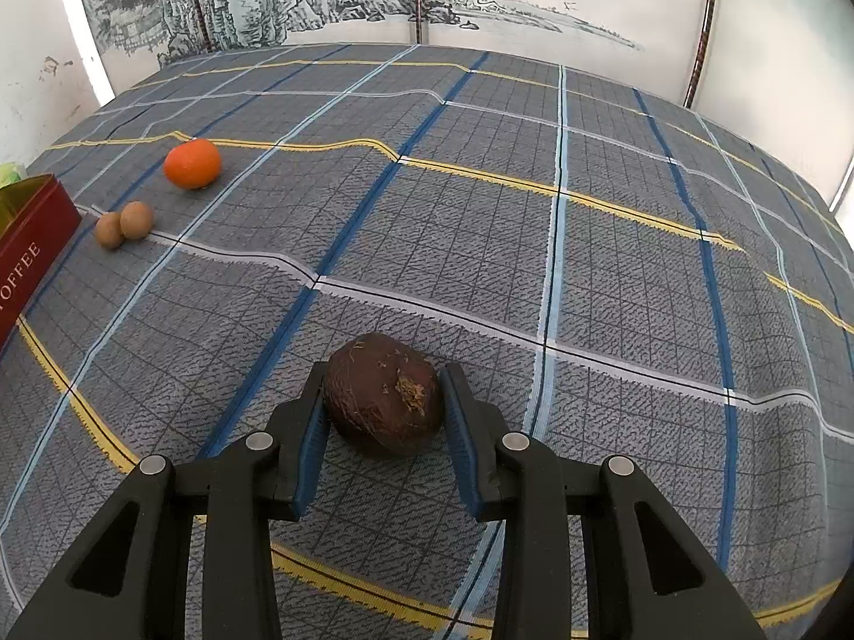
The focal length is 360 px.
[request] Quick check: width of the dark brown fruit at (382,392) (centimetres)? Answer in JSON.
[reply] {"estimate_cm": 3.5}
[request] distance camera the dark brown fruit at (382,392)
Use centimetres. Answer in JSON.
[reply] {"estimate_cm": 9.7}
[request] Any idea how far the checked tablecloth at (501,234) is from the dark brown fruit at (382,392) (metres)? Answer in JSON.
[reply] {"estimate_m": 0.114}
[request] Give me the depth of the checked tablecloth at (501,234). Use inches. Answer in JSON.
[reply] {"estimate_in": 7.0}
